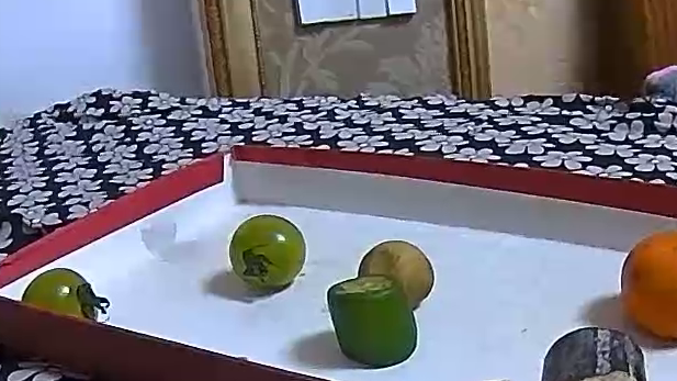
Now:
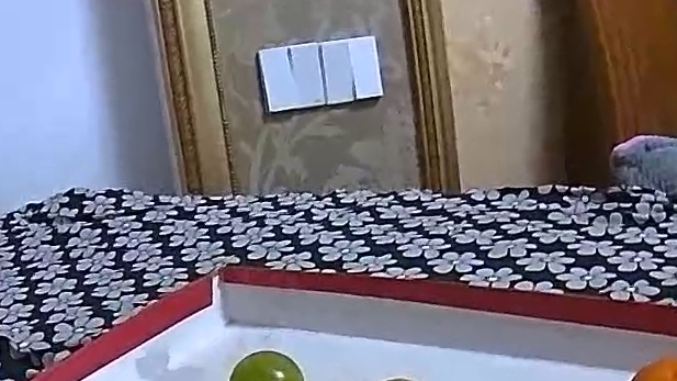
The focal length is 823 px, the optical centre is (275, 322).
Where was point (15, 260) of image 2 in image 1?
[38, 154]
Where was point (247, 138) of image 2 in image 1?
[278, 49]
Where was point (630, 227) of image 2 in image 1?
[651, 134]
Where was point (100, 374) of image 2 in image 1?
[106, 241]
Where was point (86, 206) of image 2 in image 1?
[112, 106]
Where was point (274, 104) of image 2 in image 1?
[306, 17]
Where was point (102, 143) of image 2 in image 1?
[133, 53]
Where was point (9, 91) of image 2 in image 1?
[41, 0]
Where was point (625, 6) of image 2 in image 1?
out of view
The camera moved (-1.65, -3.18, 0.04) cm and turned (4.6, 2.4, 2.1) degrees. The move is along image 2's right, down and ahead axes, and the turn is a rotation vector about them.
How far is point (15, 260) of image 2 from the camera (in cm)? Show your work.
Match in image 1: (38, 154)
Lens distortion: too large to triangulate
Estimated depth ≈ 73.6 cm
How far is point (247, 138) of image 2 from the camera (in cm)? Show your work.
Match in image 1: (278, 49)
Lens distortion: too large to triangulate
Estimated depth ≈ 112.3 cm
